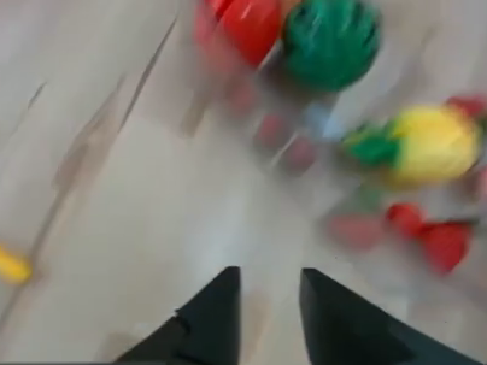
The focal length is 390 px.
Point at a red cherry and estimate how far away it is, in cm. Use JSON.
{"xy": [403, 213], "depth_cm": 26.6}
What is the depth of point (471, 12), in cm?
31.9
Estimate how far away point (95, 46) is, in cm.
25.7
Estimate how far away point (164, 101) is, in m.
0.26
